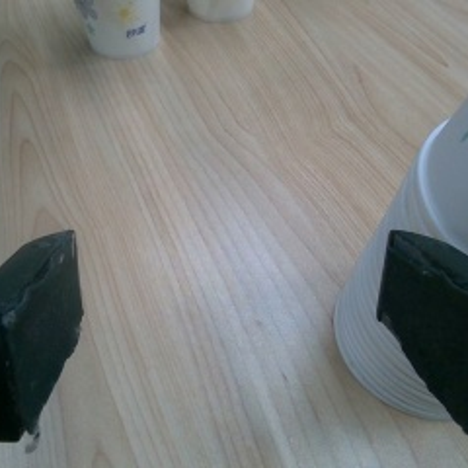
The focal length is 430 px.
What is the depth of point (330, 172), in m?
0.240
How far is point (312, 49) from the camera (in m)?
0.305
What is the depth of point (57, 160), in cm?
25.2
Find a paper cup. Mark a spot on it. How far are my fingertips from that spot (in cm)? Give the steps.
Where the fingertips would meet: at (229, 258), depth: about 11.2 cm
Paper cup: at (119, 20), depth: about 28.2 cm
Forward = object depth - fingertip depth = 28.2 - 11.2 = 17.0 cm
Right of the fingertips: about -6.0 cm
Down from the fingertips: about -14.9 cm
Straight-line distance = sqrt(forward^2 + right^2 + down^2) = sqrt(17.0^2 + (-6.0)^2 + (-14.9)^2) = 23.4 cm
